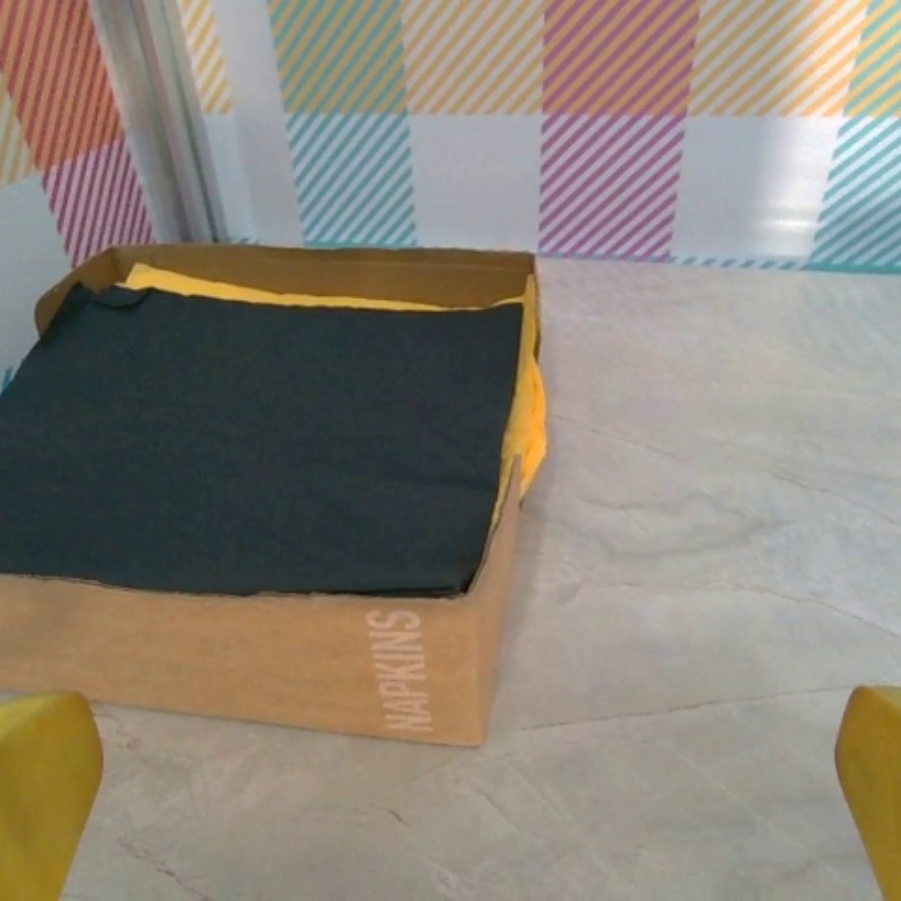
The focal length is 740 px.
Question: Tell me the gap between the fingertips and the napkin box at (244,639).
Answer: Approximately 100 millimeters.

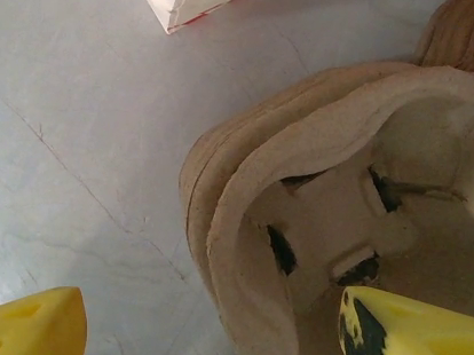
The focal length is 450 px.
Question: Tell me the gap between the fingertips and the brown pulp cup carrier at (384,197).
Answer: Approximately 108 millimeters.

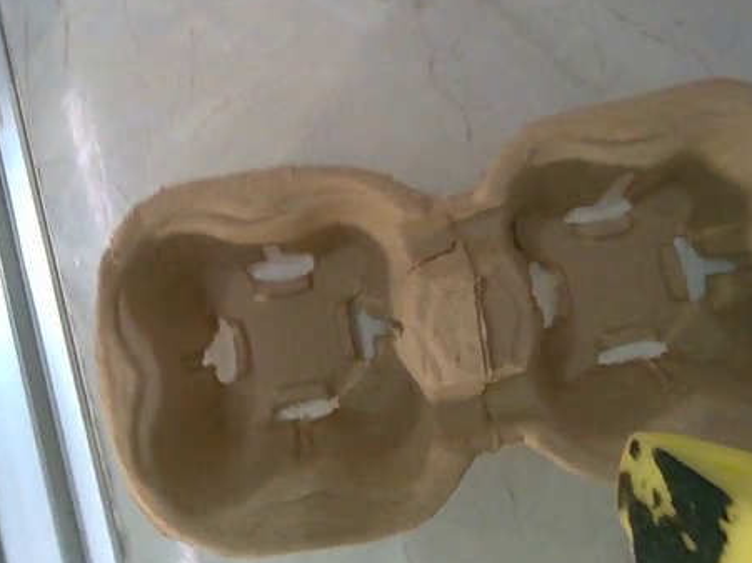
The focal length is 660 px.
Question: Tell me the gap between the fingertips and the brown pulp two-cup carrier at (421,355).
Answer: Approximately 97 millimeters.

